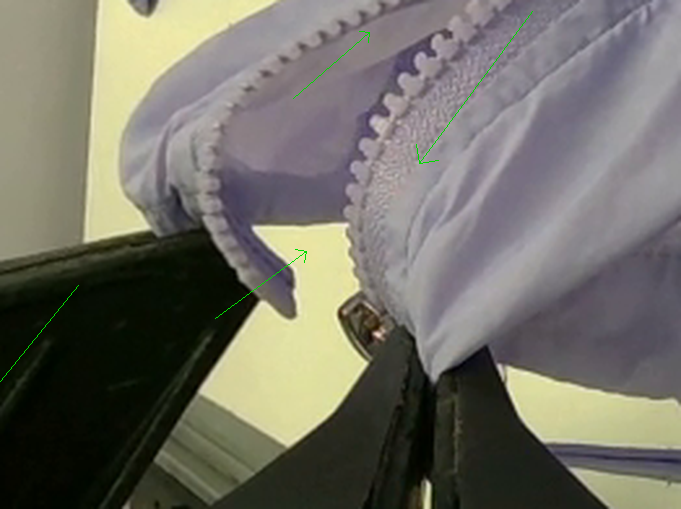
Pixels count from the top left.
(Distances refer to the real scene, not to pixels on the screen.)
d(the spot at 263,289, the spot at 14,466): 49 mm
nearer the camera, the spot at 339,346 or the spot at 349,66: The spot at 349,66
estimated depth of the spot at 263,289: 175 mm
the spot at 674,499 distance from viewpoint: 288 mm
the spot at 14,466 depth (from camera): 175 mm
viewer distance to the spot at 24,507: 177 mm
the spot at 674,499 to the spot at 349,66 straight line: 187 mm
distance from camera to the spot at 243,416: 552 mm
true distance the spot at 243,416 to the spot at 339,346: 111 mm
